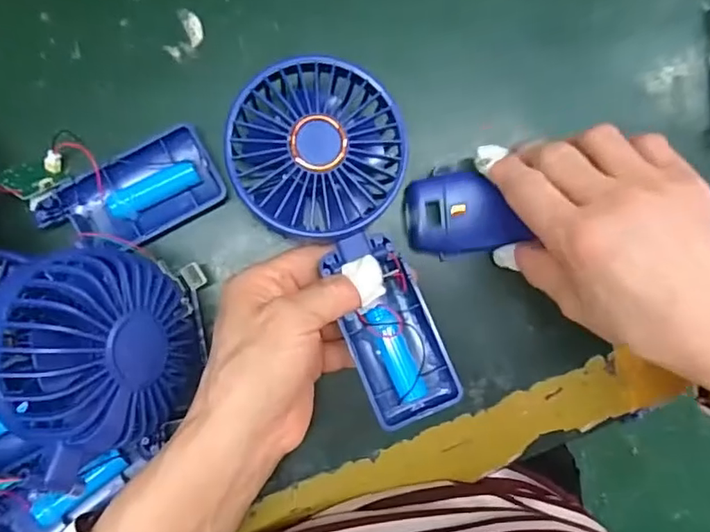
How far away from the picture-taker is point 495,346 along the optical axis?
12.37 inches

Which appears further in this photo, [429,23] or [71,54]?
[429,23]

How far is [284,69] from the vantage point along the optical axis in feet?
0.877

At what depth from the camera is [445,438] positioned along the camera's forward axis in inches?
12.27

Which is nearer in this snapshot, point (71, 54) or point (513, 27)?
point (71, 54)

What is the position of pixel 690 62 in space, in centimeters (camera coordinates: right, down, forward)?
(19.3, -11.6, 33.4)

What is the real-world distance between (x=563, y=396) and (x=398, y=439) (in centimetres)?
9.8

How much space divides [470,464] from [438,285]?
105mm

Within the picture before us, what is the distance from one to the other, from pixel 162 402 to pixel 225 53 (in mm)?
190

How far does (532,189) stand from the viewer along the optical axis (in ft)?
0.869

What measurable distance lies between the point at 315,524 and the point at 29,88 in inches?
11.05

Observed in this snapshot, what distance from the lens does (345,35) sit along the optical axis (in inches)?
12.63

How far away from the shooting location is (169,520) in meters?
0.226

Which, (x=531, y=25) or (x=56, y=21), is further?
(x=531, y=25)

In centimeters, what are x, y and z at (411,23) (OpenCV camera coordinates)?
(3.1, -13.7, 32.6)

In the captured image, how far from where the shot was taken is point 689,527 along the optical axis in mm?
1113

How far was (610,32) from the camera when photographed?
0.335 m

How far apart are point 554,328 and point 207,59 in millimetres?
243

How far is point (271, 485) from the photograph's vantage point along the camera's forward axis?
0.986ft

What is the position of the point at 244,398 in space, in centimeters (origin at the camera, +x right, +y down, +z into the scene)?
(-4.5, 5.5, 22.1)

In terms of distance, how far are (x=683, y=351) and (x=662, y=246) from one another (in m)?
0.046
